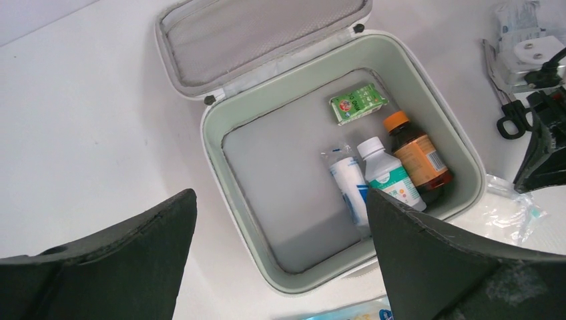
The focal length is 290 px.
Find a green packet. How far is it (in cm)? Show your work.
Pixel: (358, 103)
Edge pixels: (334, 112), (379, 94)
Span in the image = √((379 − 334)² + (112 − 94)²) = 48 px
Real span ≈ 6.3 cm
Distance from the camera = focal length × real span ÷ span in the image = 290 × 6.3 ÷ 48 = 38.1 cm
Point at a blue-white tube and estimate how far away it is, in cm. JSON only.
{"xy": [350, 183], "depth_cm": 33.8}
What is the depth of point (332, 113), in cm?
38.8
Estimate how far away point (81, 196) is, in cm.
38.7
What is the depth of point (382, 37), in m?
0.328
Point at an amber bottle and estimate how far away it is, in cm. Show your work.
Pixel: (417, 157)
Edge pixels: (390, 115), (439, 187)
Span in the image = √((439 − 390)² + (187 − 115)²) = 87 px
Real span ≈ 10.1 cm
Distance from the camera = focal length × real span ÷ span in the image = 290 × 10.1 ÷ 87 = 33.7 cm
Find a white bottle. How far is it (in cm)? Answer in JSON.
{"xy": [390, 177], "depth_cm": 32.4}
